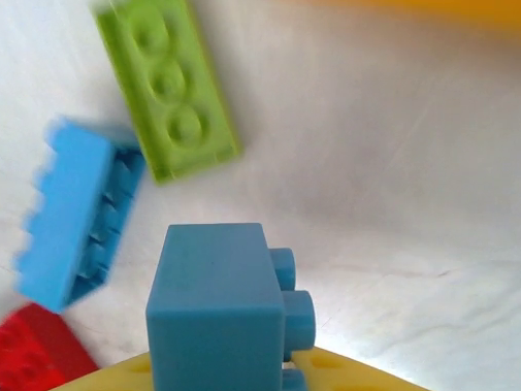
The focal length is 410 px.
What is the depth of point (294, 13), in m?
0.13
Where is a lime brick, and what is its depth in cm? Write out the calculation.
Pixel: (166, 78)
Edges: (122, 92), (212, 59)
Apparent size = √((212 − 122)² + (92 − 59)²) = 96 px
True size ≈ 3.2 cm
Distance from the camera = focal length × true size ÷ apparent size = 410 × 3.2 ÷ 96 = 13.7 cm
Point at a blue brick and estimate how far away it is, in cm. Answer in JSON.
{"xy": [215, 326], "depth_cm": 5.7}
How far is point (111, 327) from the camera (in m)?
0.17
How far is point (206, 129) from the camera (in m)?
0.13
